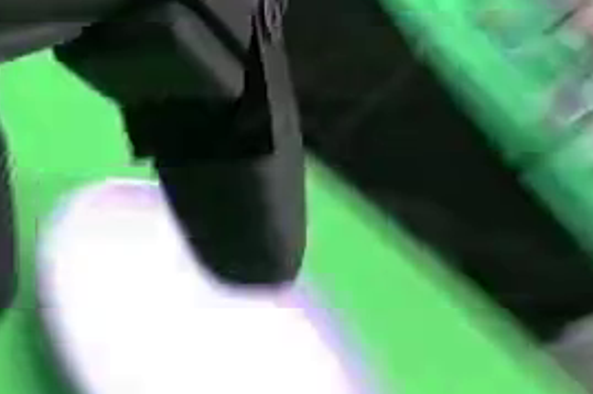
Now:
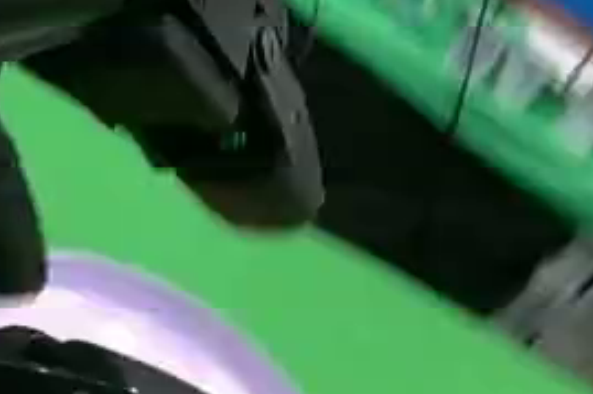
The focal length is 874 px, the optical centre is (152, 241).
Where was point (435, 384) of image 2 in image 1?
[474, 389]
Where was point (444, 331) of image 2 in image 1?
[489, 347]
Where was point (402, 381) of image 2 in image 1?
[446, 380]
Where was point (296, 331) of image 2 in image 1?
[361, 314]
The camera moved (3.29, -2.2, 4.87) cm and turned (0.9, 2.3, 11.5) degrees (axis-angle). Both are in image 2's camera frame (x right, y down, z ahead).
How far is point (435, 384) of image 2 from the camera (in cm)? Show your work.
Same point in image 1: (474, 389)
Lens distortion: small
With the camera's turn undone = (474, 389) rotated by (-0.9, -2.3, -11.5) degrees = (460, 338)
Shift in y = 338 − 384 = -46 px
Pixels from centre = 338 − 241 = 97 px
Depth = (focal length × move down − pixels from centre × move ahead) / shift = (874 × (-2.2) − 97 × 4.87) / (-46) = (-1922.8 − 472.39) / (-46) = -2395.19 / (-46) = 52.1 cm
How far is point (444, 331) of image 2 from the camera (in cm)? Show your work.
Same point in image 1: (489, 347)
Lens distortion: small
With the camera's turn undone = (489, 347) rotated by (-0.9, -2.3, -11.5) degrees = (465, 294)
Shift in y = 294 − 331 = -37 px
Pixels from centre = 294 − 241 = 53 px
Depth = (focal length × move down − pixels from centre × move ahead) / shift = (874 × (-2.2) − 53 × 4.87) / (-37) = (-1922.8 − 258.11) / (-37) = -2180.91 / (-37) = 58.9 cm
